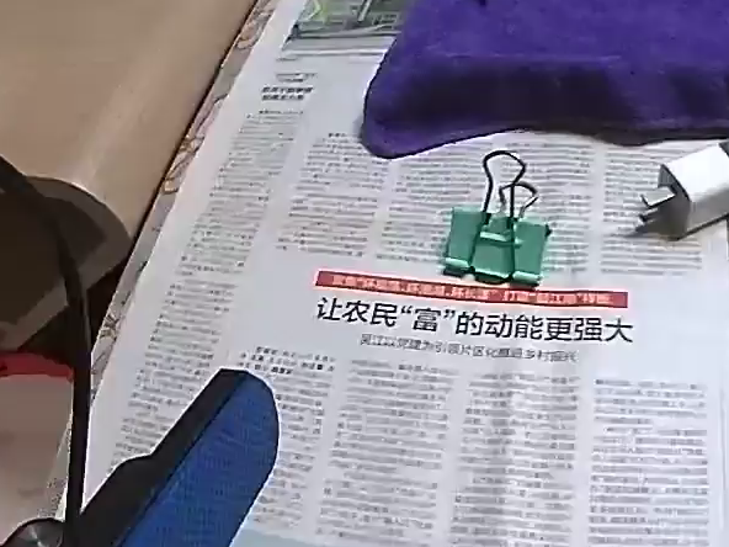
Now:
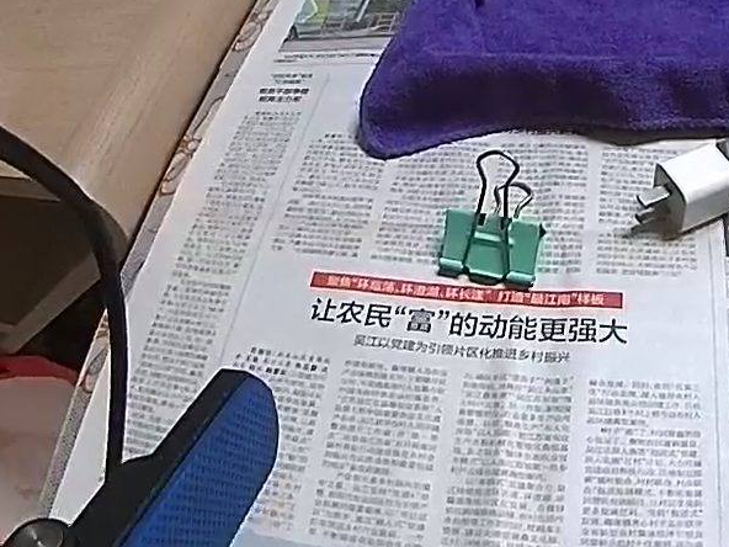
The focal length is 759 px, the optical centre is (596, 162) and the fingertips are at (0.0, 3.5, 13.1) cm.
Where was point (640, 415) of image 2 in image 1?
[646, 414]
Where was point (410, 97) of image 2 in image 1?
[414, 97]
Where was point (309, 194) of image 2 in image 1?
[314, 193]
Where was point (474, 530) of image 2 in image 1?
[482, 529]
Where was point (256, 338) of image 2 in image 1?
[261, 337]
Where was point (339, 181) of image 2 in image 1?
[343, 181]
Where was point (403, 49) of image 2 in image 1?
[407, 49]
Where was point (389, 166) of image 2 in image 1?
[394, 166]
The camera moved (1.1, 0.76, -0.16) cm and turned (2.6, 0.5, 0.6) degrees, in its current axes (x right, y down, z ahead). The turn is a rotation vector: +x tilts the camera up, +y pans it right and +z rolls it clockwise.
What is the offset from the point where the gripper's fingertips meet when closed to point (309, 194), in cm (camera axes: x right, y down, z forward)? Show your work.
Match in image 1: (314, 193)
Lens distortion: too large to triangulate
Depth ≈ 34.4 cm
Right of the camera ≈ -13.7 cm
Down from the camera ≈ 1.5 cm
From the fingertips = (right, down, depth) - fingertips = (-13.7, 1.5, 34.4) - (0.0, 3.5, 13.1) = (-13.7, -2.0, 21.3) cm
Between the fingers? no
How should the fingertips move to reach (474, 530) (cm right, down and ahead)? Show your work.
Match in image 1: (482, 529)
Lens distortion: too large to triangulate
Depth ≈ 24.2 cm
Right of the camera ≈ -4.3 cm
Down from the camera ≈ 12.9 cm
From the fingertips = (right, down, depth) - fingertips = (-4.3, 12.9, 24.2) - (0.0, 3.5, 13.1) = (-4.3, 9.4, 11.1) cm
Between the fingers? no
